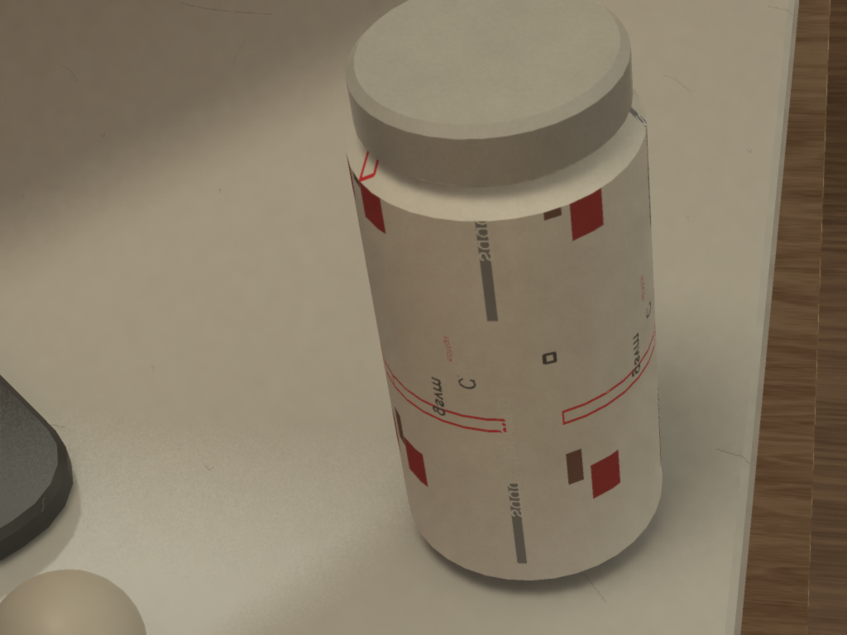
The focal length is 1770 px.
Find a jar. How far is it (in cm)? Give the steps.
Position in the image: (511, 276)
Opposite edges: (372, 294), (653, 282)
Size in pixels = √((653 - 372)² + (294 - 282)²) = 281 px
Actual size ≈ 6.1 cm
Depth = focal length × actual size / size in pixels = 1770 × 6.1 / 281 = 38.4 cm
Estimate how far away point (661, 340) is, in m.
0.486
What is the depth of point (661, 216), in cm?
52.7
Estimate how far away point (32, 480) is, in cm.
45.8
